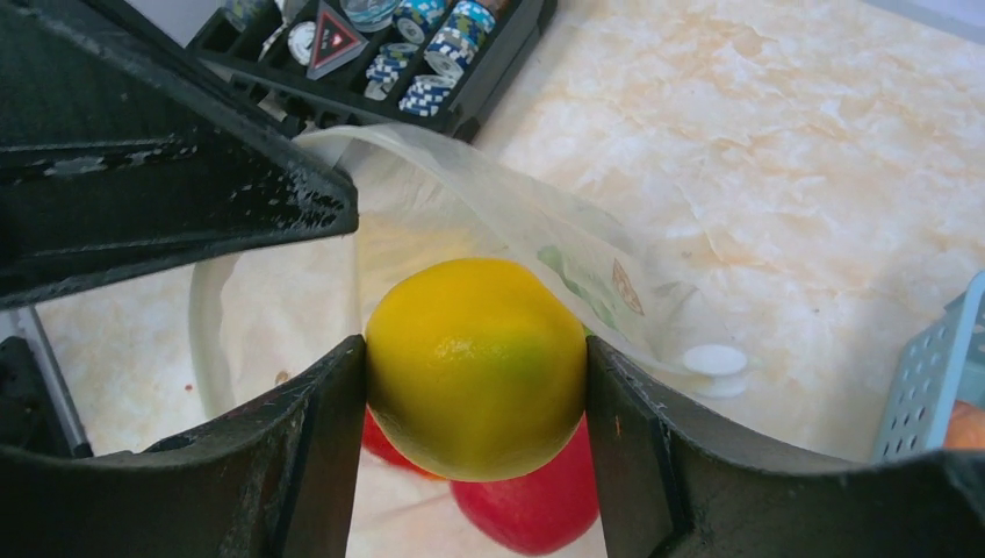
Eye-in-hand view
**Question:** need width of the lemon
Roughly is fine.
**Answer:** 2 inches

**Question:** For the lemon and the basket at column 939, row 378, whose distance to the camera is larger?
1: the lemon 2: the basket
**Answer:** 2

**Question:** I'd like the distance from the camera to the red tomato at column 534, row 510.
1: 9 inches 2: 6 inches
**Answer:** 1

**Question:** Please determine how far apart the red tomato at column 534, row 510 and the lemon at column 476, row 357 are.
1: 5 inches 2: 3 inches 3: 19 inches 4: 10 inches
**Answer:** 1

